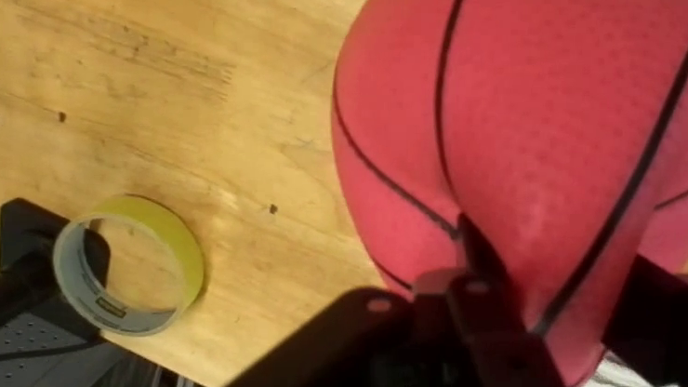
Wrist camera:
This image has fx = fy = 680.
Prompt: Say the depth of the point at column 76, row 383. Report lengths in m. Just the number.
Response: 1.198

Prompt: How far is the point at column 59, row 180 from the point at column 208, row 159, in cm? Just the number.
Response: 11.0

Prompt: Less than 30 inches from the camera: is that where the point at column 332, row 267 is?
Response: Yes

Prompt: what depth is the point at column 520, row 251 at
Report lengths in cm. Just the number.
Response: 12.9

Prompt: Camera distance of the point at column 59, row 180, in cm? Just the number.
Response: 43.8

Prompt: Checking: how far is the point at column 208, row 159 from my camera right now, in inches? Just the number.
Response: 15.4

